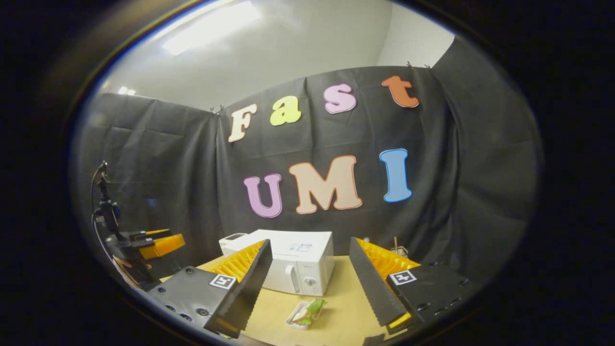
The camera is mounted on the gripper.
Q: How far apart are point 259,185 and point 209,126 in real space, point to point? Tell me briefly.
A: 75.6 centimeters
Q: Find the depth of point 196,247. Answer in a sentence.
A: It's about 77.1 centimeters away.
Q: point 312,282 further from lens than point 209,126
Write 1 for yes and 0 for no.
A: 0
